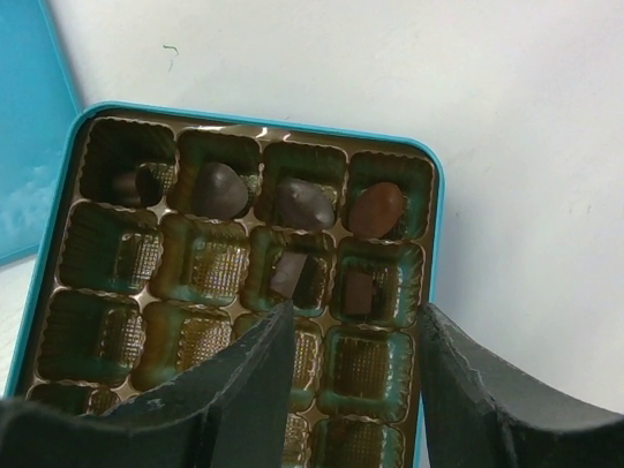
Does the gripper undershoot the teal box located at x=152, y=288 with its fingertips when it advances 5 inches in its pointing direction? no
Should the teal box located at x=152, y=288 be slid right or left to be centred horizontally, assuming the camera doesn't move? right
